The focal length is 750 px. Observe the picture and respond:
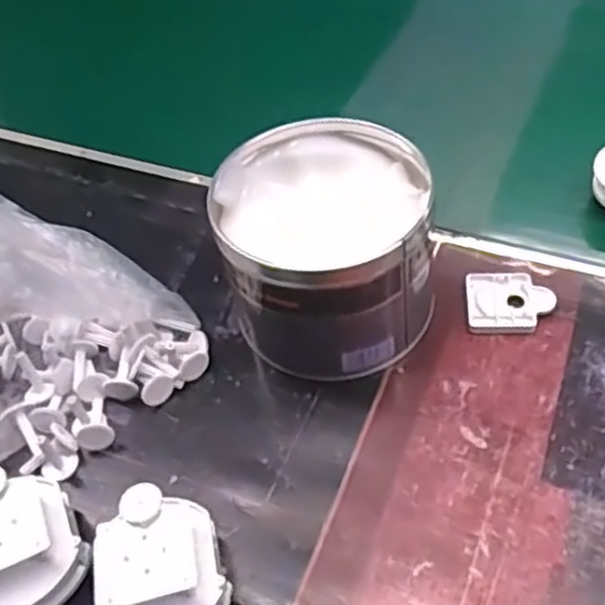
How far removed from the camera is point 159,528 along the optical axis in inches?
14.52

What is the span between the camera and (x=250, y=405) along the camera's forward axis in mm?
460

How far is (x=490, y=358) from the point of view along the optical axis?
0.46 m

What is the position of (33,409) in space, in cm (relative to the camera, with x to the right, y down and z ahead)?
(-15.8, 6.3, 45.8)

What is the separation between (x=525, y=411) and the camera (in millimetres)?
428

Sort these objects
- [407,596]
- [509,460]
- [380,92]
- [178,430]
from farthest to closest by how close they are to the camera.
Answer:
[380,92], [178,430], [509,460], [407,596]

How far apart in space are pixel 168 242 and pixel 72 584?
0.805 ft

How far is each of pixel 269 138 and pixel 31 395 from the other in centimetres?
21.5

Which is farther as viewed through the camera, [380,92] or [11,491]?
[380,92]

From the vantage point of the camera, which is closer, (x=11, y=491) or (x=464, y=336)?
(x=11, y=491)

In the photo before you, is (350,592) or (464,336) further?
(464,336)

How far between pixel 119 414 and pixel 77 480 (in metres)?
0.04

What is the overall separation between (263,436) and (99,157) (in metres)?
0.30

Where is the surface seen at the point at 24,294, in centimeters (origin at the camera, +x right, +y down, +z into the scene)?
(-15.3, -0.5, 43.0)

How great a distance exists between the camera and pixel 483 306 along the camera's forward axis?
47.4 cm

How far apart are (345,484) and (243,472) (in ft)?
0.19

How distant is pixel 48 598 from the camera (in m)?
0.38

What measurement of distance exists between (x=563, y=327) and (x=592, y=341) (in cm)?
2.0

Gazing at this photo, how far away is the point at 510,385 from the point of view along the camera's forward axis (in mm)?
442

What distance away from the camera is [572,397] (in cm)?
43.0

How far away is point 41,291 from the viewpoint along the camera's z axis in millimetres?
441

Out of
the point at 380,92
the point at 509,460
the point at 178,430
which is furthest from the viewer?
the point at 380,92

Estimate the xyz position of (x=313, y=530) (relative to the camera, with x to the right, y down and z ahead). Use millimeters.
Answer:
(6, 122, 400)
